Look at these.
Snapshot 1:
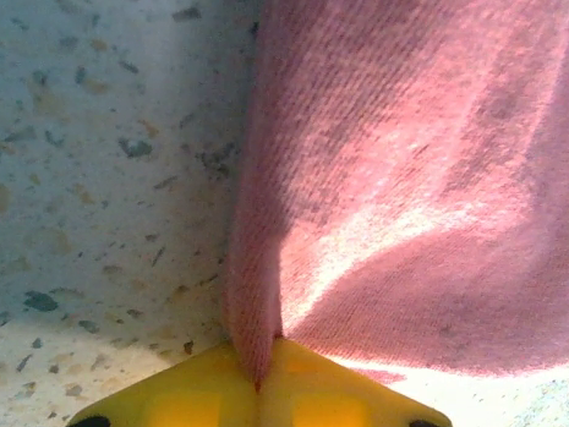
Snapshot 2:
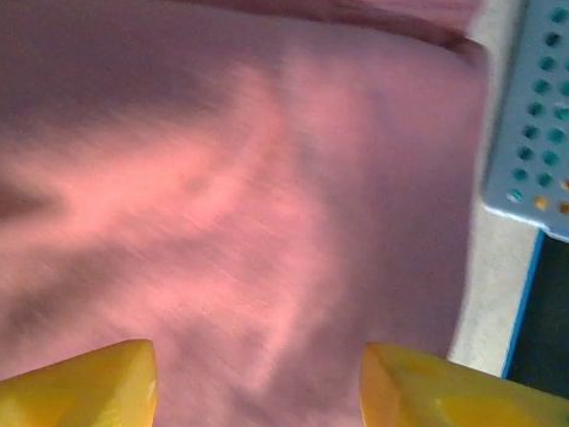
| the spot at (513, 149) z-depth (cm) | 33.0 |
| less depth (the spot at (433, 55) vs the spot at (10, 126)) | spot at (10, 126) |
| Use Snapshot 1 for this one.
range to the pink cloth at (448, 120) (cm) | 7.7 |
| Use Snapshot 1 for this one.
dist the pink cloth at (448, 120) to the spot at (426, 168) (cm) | 0.9 |
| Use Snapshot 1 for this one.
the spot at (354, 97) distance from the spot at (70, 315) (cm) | 5.2 |
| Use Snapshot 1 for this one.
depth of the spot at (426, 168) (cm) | 8.2 |
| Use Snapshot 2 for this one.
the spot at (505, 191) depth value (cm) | 33.8 |
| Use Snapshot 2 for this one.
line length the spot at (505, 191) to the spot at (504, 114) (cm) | 5.3 |
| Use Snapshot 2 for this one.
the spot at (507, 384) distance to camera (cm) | 7.5 |
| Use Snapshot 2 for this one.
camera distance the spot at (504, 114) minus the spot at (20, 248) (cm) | 22.2 |
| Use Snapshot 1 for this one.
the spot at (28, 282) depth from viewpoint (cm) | 6.2 |
